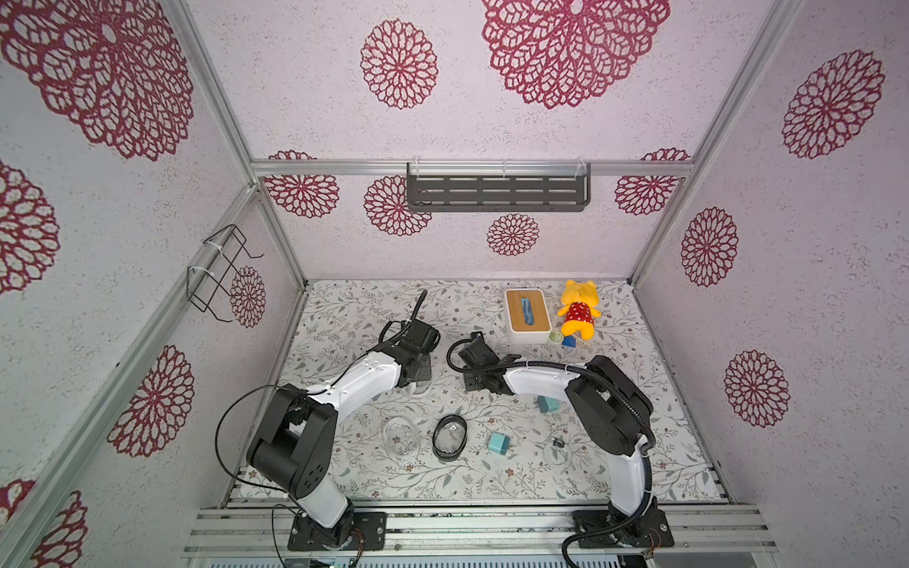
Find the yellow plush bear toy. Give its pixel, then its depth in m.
(579, 312), 1.064 m
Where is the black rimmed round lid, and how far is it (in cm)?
(450, 434), 89.3 cm
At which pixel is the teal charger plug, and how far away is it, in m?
(499, 442), 0.861 m
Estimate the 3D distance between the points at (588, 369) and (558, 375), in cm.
4.9
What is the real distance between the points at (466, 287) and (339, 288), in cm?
44.0
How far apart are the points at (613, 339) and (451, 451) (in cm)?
60.8
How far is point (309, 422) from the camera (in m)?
0.456
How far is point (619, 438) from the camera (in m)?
0.511
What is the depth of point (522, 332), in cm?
104.2
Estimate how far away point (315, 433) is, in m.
0.451
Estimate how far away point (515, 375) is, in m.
0.682
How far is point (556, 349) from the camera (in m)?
1.064
